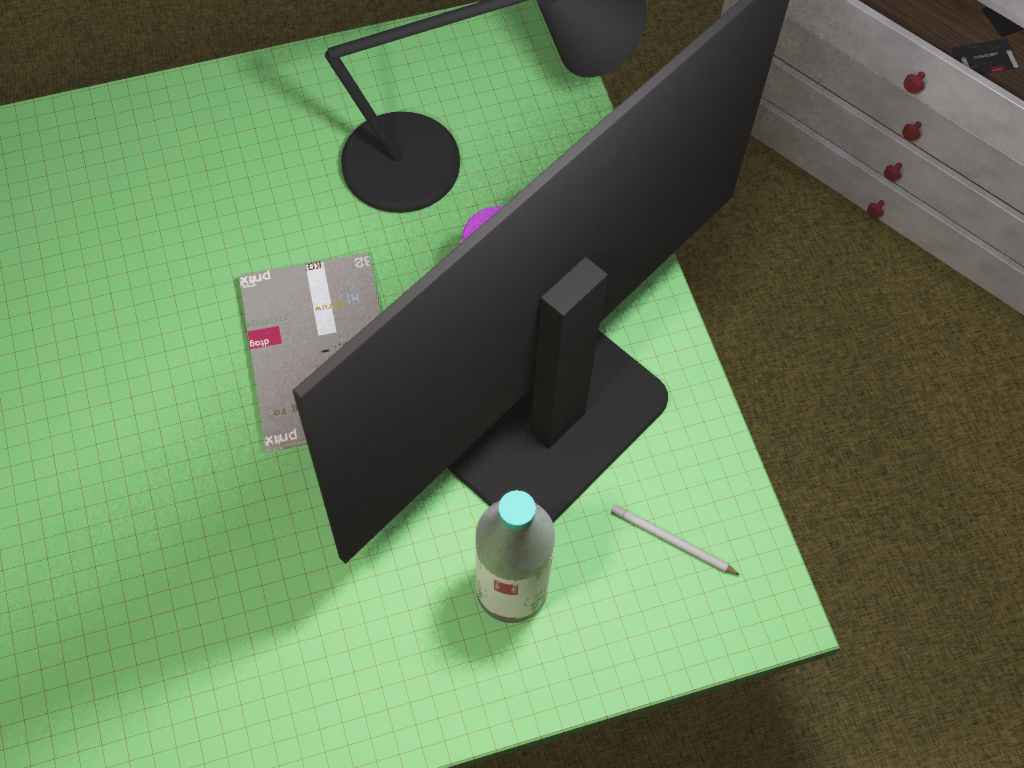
Which is the more distant of the pen at (673, 539) and the bottle at (513, 558)? Answer in JSON.
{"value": "pen"}

Which is the more distant of the monitor at (539, 307) and the spot at pixel (351, 298)? Answer in JSON.
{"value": "spot at pixel (351, 298)"}

Which is the more distant of the spot at pixel (279, 367) and the spot at pixel (486, 382)? Answer in JSON.
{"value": "spot at pixel (279, 367)"}

Which is the more distant of the spot at pixel (283, 331) and the spot at pixel (491, 306)? Answer in JSON.
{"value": "spot at pixel (283, 331)"}

